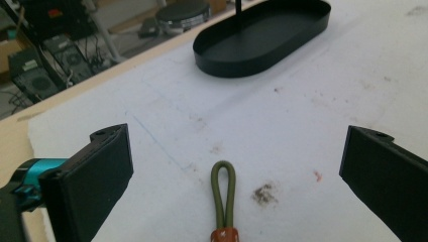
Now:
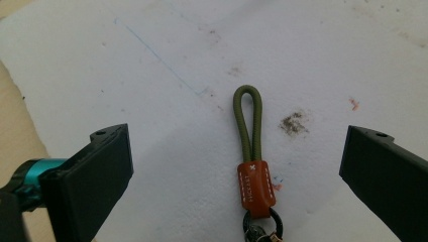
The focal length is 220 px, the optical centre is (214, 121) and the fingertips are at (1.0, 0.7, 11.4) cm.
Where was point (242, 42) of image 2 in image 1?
[223, 127]
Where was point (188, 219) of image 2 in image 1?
out of view
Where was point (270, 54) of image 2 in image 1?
[245, 136]
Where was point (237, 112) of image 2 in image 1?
[214, 184]
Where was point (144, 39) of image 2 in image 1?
[146, 126]
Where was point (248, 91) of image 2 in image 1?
[224, 165]
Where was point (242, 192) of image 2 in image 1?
out of view
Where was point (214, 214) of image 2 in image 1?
out of view
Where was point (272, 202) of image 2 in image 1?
out of view
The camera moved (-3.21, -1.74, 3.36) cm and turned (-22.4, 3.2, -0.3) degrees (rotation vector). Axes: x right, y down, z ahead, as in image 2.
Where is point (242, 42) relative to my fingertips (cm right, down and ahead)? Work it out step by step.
Same point in image 1: (223, 127)
Lens distortion: small
Corrected for the turn = (223, 127) rotated by (22.4, -3.2, 0.3) degrees = (211, 37)
Parallax in x = 211 - 242 = -31 px
Pixels from centre = 211 - 214 = -3 px
Depth = (focal length * move right - pixels from centre * move ahead) / parallax = (220 * (-3.21) - (-3) * 3.36) / (-31) = (-706.2 - (-10.08)) / (-31) = -696.12 / (-31) = 22.5 cm
Right of the camera = (x - centre x) * depth / focal length = (242 - 214) * 22.5 / 220 = 2.9 cm
Down from the camera = (y - centre y) * depth / focal length = (42 - 121) * 22.5 / 220 = -8.1 cm
Offset = (right, down, depth) - fingertips = (2.9, -8.1, 22.5) - (1.0, 0.7, 11.4) = (1.9, -8.8, 11.1) cm
Would closing now pinch that exact spot? no
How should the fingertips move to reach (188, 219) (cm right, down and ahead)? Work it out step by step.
Same point in image 1: out of view, so can't triangulate
Estimated depth ~ 16.6 cm
Right of the camera = (x - centre x) * depth / focal length = (188 - 214) * 16.6 / 220 = -2.0 cm
Down from the camera = (y - centre y) * depth / focal length = (219 - 121) * 16.6 / 220 = 7.4 cm
Offset = (right, down, depth) - fingertips = (-2.0, 7.4, 16.6) - (1.0, 0.7, 11.4) = (-3.0, 6.7, 5.2) cm
Would closing now pinch that exact spot? no
